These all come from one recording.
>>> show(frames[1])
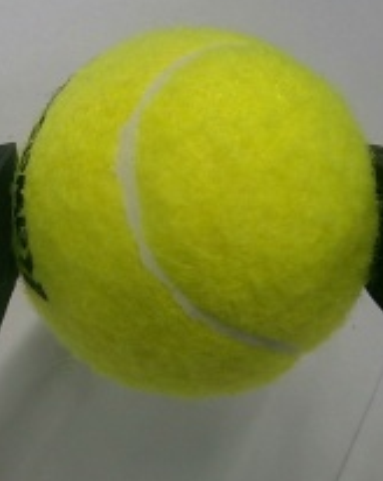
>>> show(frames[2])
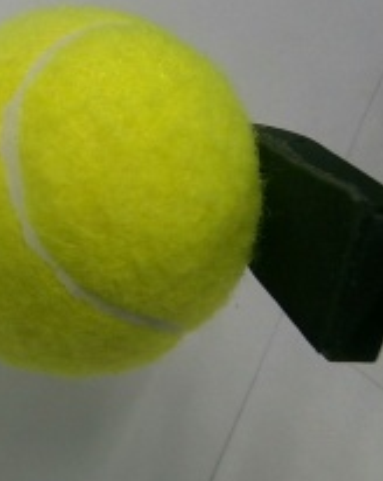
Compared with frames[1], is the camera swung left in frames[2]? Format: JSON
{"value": "no"}
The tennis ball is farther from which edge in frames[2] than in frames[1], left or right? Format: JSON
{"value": "right"}
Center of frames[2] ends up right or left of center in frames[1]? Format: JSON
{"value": "right"}
